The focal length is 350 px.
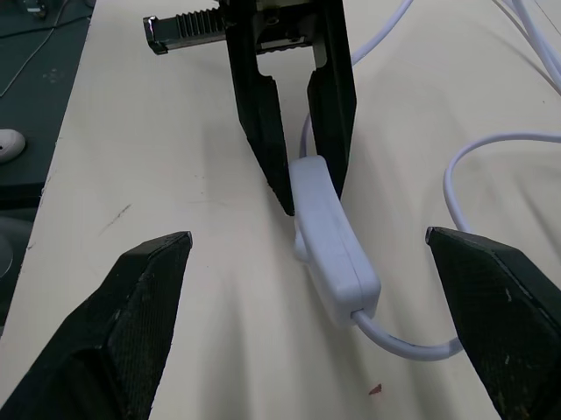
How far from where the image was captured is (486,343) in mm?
75

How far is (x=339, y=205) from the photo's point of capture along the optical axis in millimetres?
108

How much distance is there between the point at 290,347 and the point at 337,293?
0.08m

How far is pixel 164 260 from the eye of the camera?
8.0 cm

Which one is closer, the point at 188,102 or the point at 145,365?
the point at 145,365

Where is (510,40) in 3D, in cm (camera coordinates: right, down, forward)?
(19.0, -13.7, 27.7)

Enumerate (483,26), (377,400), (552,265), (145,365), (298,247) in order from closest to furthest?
(145,365)
(298,247)
(377,400)
(552,265)
(483,26)

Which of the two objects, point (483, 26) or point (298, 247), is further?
point (483, 26)

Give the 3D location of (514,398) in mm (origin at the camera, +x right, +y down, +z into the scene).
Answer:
(46, 36, 66)

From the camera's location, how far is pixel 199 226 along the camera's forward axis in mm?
187

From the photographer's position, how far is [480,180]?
20.9 centimetres

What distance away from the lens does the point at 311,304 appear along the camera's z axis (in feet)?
0.55

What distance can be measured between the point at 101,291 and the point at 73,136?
0.18 m

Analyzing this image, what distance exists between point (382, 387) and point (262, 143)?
0.390 feet

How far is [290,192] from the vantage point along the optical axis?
124 millimetres

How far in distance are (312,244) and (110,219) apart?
0.13m

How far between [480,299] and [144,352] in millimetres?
73

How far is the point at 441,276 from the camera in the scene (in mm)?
94

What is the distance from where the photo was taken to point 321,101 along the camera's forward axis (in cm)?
12.6

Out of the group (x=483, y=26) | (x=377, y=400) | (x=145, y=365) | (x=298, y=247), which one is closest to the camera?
(x=145, y=365)

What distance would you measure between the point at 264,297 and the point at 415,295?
76mm

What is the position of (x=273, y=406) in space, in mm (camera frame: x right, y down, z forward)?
(-1, 85, 147)

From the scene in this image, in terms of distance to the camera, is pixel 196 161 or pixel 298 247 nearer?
pixel 298 247
